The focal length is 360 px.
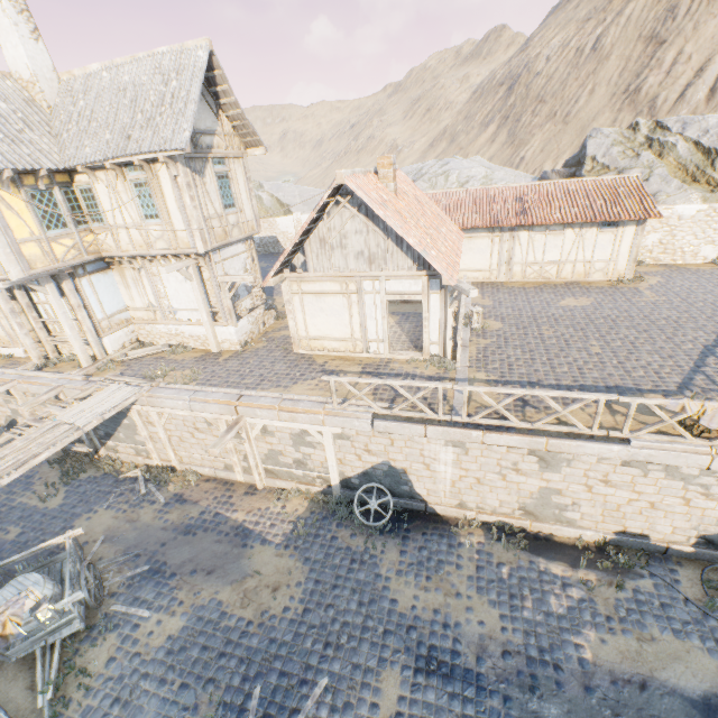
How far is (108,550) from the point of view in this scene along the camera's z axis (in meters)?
10.7

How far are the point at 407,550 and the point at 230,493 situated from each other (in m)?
6.25

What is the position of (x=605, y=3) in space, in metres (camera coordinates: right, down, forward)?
(36.08, -52.02, 52.59)

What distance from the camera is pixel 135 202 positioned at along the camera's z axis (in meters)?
12.2

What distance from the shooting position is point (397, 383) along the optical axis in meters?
9.20

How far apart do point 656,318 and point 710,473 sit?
8.02m

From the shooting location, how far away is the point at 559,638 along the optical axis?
25.5 feet

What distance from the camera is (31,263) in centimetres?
1152

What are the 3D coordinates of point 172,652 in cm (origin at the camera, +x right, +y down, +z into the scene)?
(-427, 671, 821)

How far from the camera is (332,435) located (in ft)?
34.6

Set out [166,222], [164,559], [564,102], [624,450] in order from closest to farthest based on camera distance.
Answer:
[624,450] < [164,559] < [166,222] < [564,102]

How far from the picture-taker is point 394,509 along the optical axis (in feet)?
36.3

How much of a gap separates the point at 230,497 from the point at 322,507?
325 cm

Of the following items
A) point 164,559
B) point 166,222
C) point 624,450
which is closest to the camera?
point 624,450

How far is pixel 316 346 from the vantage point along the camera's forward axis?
13.5m

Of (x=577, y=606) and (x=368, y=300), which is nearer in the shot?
(x=577, y=606)

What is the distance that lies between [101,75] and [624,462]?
64.8 feet

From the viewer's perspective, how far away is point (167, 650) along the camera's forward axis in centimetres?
827

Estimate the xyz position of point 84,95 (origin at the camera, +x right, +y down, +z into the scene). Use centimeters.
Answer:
(-946, -907, 1238)

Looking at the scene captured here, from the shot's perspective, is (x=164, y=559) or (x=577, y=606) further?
(x=164, y=559)

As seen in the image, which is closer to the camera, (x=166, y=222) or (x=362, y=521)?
(x=362, y=521)

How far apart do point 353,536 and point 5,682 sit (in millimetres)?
8350

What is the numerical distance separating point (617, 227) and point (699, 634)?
15865 millimetres
